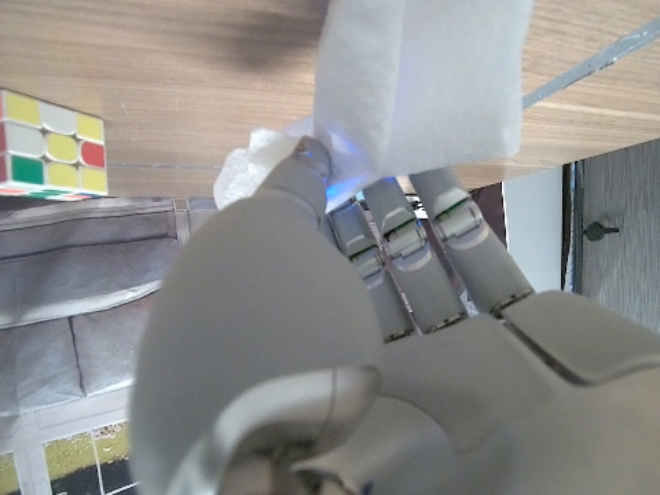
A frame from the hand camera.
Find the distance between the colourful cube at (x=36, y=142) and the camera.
232 millimetres
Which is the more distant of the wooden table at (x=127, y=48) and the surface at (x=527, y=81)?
the surface at (x=527, y=81)
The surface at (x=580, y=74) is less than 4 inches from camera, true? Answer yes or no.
no
